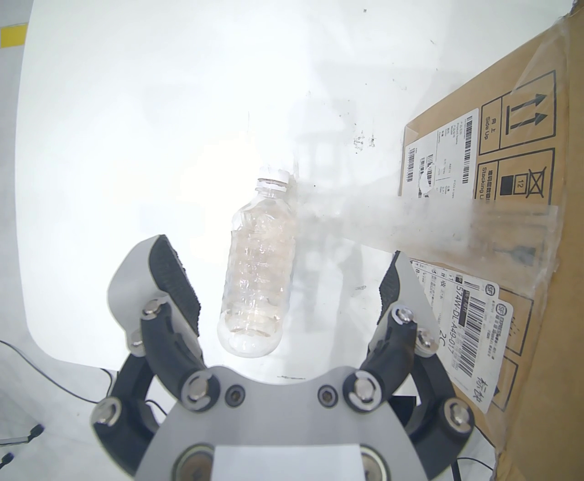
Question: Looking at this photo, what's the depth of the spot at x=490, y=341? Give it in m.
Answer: 0.125 m

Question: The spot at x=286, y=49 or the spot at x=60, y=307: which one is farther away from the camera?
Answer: The spot at x=60, y=307

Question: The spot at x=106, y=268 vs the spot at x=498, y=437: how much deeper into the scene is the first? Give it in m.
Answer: 0.140 m

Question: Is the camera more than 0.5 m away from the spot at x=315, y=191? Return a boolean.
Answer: False

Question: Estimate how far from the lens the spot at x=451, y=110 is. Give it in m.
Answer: 0.159 m

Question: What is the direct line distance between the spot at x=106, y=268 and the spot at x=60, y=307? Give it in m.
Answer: 0.088 m

